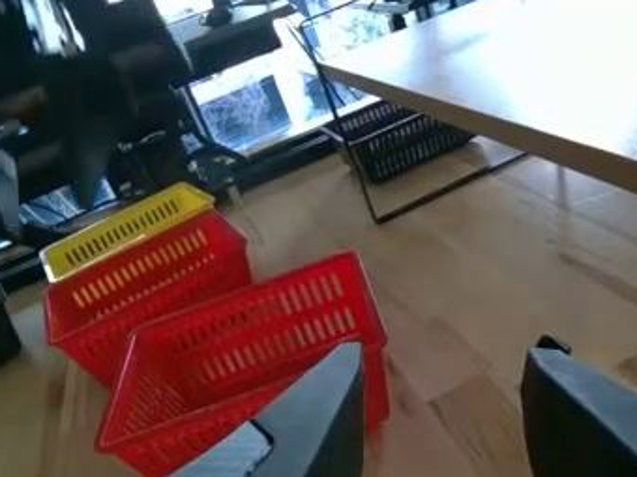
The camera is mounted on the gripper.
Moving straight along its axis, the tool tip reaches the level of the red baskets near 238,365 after 10 inches.
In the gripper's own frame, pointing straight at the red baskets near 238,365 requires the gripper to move down.
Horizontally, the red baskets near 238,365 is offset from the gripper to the left.
